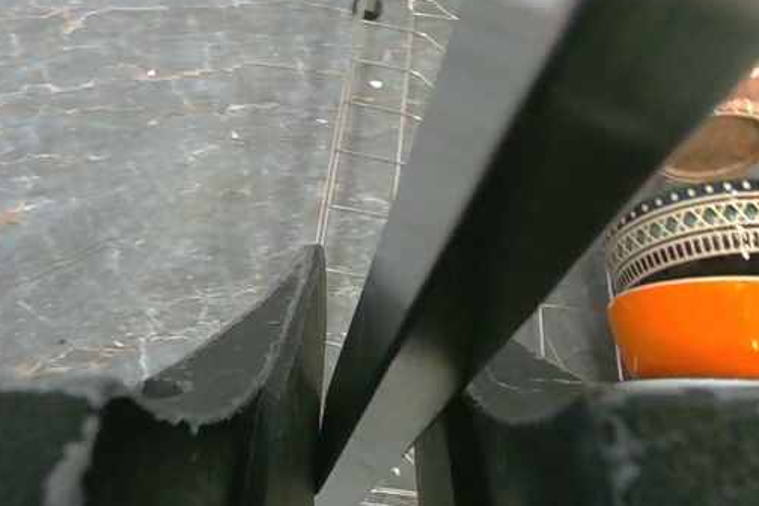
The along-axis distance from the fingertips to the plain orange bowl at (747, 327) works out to 0.035 m.
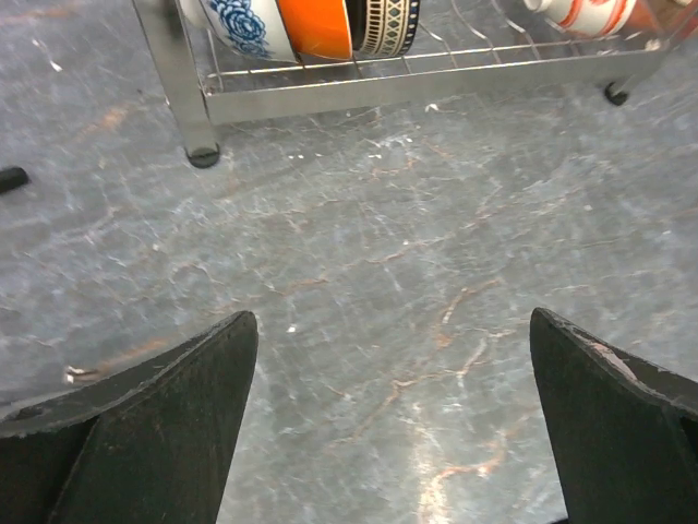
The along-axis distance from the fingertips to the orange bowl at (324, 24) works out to 0.210 m.
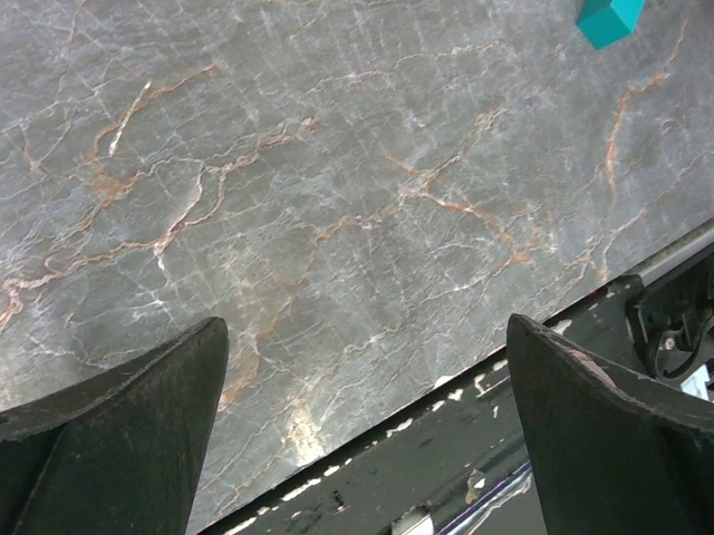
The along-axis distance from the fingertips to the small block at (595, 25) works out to 0.234 m.
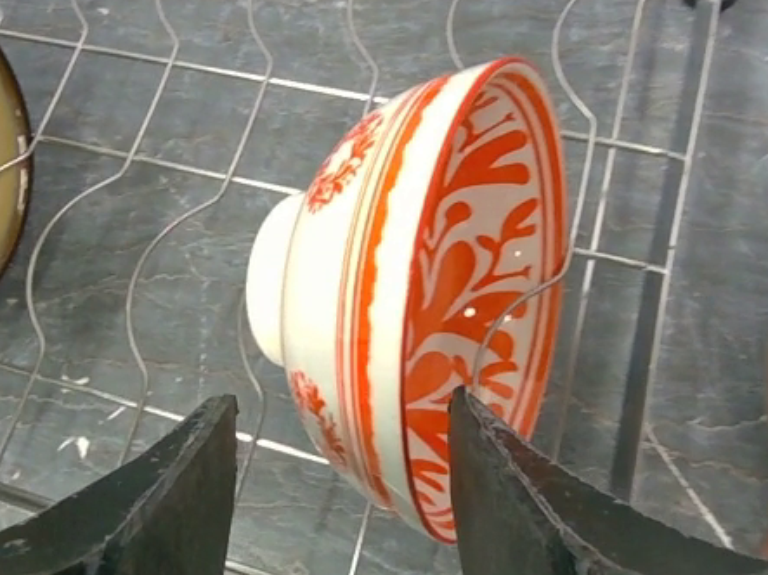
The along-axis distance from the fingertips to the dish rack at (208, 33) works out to 0.231 m.
